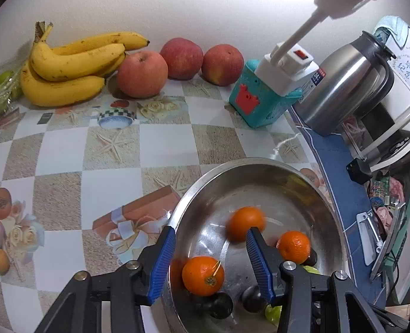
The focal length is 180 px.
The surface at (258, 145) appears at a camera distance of 258 mm.
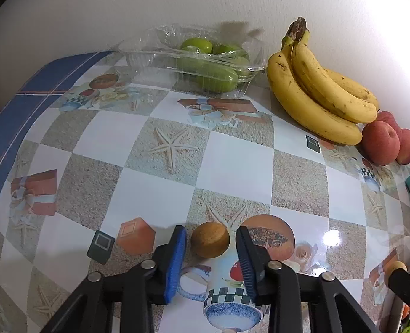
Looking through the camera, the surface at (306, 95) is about 186 mm away.
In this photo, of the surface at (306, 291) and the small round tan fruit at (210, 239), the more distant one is the small round tan fruit at (210, 239).
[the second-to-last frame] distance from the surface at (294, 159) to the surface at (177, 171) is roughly 191 mm
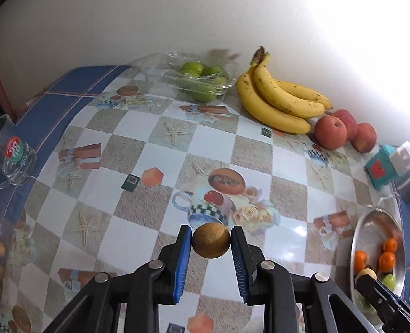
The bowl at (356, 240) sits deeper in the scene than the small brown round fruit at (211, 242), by 77 mm.
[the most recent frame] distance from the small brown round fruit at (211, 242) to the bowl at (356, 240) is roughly 242 mm
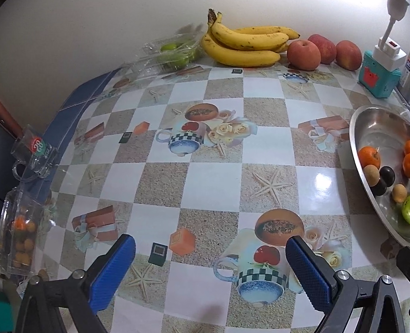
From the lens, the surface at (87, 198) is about 242 mm away.
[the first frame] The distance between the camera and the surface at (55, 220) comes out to 130 mm.
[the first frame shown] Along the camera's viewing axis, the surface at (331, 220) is 195 mm out.
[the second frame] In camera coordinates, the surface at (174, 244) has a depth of 90 mm.
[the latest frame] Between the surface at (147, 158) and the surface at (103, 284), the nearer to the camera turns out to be the surface at (103, 284).
